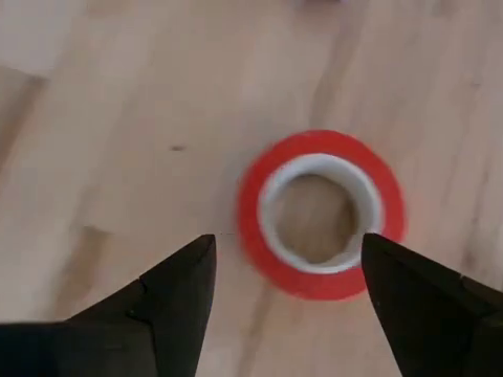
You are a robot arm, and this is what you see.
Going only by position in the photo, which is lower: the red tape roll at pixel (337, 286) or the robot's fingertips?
the red tape roll at pixel (337, 286)
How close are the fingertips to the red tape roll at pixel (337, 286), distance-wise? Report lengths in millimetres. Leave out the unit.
28
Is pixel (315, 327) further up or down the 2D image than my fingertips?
down
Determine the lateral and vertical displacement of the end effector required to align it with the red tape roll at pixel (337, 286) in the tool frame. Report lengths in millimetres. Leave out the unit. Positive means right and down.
[18, 21]
